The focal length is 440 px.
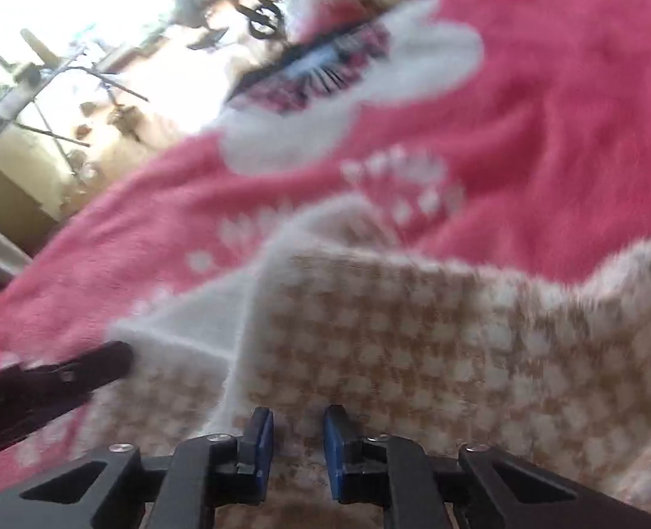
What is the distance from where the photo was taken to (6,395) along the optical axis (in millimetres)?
146

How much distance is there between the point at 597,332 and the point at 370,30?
282mm

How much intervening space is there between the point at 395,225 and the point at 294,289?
0.240ft

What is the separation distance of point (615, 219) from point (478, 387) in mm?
97

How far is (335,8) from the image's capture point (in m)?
1.189

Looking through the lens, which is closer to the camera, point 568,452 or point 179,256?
point 568,452

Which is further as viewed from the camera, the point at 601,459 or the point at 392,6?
the point at 392,6

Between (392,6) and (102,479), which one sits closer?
(102,479)

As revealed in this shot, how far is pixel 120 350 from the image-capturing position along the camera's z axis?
0.192m

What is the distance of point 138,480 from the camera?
7.5 cm

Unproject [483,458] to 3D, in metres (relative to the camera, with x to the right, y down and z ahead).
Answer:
(0.032, 0.038, 0.079)

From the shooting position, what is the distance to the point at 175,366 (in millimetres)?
188

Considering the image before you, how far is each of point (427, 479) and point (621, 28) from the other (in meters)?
0.295

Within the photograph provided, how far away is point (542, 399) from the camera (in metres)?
0.120

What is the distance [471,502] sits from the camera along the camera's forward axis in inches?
2.82

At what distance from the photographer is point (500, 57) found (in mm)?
237

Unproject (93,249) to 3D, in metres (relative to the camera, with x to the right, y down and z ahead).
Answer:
(-0.172, -0.014, 0.301)

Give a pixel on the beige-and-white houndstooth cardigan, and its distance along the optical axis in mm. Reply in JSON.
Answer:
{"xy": [454, 343], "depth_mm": 134}
